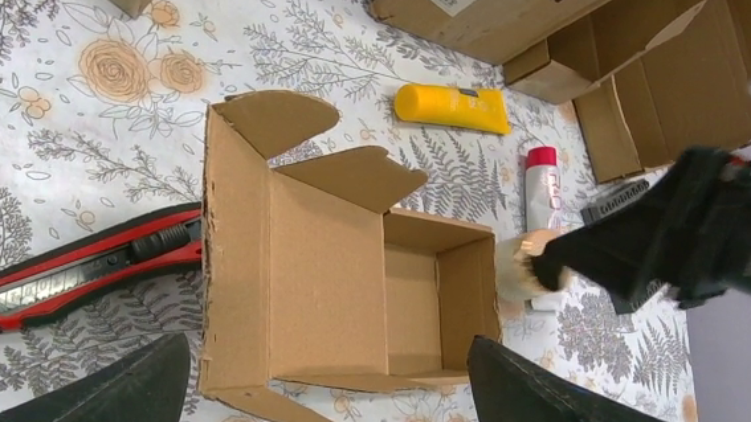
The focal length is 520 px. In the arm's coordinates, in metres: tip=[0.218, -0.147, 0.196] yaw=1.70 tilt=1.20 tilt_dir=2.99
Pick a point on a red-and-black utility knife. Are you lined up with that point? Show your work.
Red-and-black utility knife: pixel (31, 294)
Where the gripper would land if it went straight down: (237, 363)
Offset right in the picture ≈ -0.063 m
Offset up in the picture ≈ 0.036 m
Picture right, in the arm's axes = (cos(yaw), sin(yaw)) = (cos(1.70), sin(1.70)) = (-0.129, 0.992)
Picture up, in the arm's axes = (-sin(yaw), cos(yaw)) = (-0.992, -0.129)
Move = offset right × picture right + offset up × picture up = -0.063 × (-0.129, 0.992) + 0.036 × (-0.992, -0.129) = (-0.028, -0.067) m
New position = tip + move = (0.218, -0.147) + (-0.028, -0.067) = (0.190, -0.214) m
Distance to move = √((-0.028)² + (-0.067)²) = 0.073 m
Lined up (within 0.02 m)? 0.073 ≥ 0.02, so no
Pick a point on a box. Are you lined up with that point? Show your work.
Box: pixel (346, 291)
Where the gripper would land if it went straight down: (237, 363)
Offset right in the picture ≈ 0.081 m
Offset up in the picture ≈ 0.046 m
Picture right, in the arm's axes = (cos(yaw), sin(yaw)) = (cos(1.70), sin(1.70)) = (-0.129, 0.992)
Picture up, in the arm's axes = (-sin(yaw), cos(yaw)) = (-0.992, -0.129)
Move = offset right × picture right + offset up × picture up = 0.081 × (-0.129, 0.992) + 0.046 × (-0.992, -0.129) = (-0.056, 0.074) m
New position = tip + move = (0.218, -0.147) + (-0.056, 0.074) = (0.162, -0.073) m
Distance to move = √((-0.056)² + 0.074²) = 0.093 m
Lined up (within 0.02 m)? 0.093 ≥ 0.02, so no
